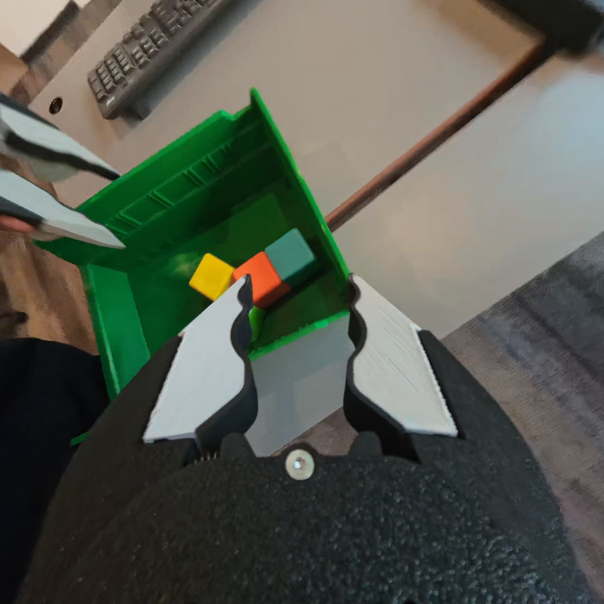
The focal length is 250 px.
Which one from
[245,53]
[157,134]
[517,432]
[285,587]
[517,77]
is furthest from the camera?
[157,134]

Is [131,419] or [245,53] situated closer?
[131,419]

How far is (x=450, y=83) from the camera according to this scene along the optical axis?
0.276m

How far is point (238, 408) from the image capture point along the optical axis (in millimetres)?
68

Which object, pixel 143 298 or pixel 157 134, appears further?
pixel 157 134

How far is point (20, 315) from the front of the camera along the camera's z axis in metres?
1.535

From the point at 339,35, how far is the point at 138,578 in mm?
478

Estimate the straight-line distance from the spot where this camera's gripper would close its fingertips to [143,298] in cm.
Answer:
29.3

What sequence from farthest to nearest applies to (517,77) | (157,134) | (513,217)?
(157,134) → (517,77) → (513,217)

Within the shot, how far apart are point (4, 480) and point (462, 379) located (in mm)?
327

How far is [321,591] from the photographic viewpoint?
0.037m

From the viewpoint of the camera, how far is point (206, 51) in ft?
1.243

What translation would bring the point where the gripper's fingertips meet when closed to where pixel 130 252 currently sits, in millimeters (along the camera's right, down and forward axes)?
(-222, -50, 176)

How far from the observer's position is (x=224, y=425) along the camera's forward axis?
2.59 inches

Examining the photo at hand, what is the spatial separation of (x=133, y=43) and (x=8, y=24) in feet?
8.643

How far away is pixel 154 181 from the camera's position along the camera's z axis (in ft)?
0.848

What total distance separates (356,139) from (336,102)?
0.060m

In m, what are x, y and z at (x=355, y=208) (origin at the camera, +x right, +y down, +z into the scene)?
(0.063, -0.110, 0.296)

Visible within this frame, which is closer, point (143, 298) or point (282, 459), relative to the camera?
point (282, 459)

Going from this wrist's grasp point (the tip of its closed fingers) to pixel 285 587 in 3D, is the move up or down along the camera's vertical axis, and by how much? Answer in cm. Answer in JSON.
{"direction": "down", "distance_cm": 5.6}

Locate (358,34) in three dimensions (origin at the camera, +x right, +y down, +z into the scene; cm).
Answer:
(7.0, -33.1, 31.4)

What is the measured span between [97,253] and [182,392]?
0.333 m

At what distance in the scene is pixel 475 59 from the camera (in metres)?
0.272

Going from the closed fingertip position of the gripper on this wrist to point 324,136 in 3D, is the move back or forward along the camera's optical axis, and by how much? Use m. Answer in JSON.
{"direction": "forward", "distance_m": 0.156}

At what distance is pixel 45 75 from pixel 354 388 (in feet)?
10.128

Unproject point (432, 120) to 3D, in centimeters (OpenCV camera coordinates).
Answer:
(14.2, -19.8, 27.6)

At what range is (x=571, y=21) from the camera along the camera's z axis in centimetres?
23.3
